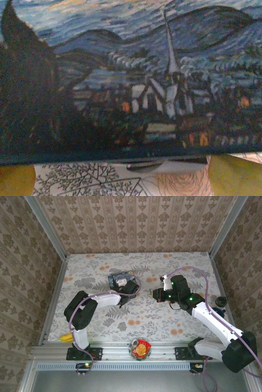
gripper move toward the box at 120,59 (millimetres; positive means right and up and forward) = [-1, 53, -10]
